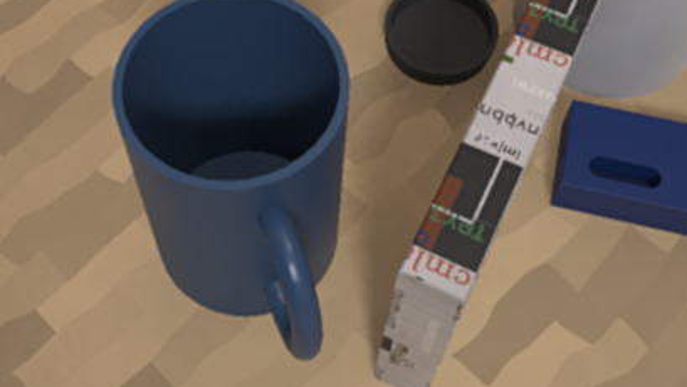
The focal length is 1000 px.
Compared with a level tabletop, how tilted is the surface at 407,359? About 90°.
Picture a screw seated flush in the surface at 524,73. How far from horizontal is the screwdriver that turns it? About 90°.
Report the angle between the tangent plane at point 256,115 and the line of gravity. About 0°.
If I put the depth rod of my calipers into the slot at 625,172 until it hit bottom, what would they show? About 1.2 cm.
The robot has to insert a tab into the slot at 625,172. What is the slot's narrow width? About 1.0 cm.
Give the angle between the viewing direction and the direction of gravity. About 26°.
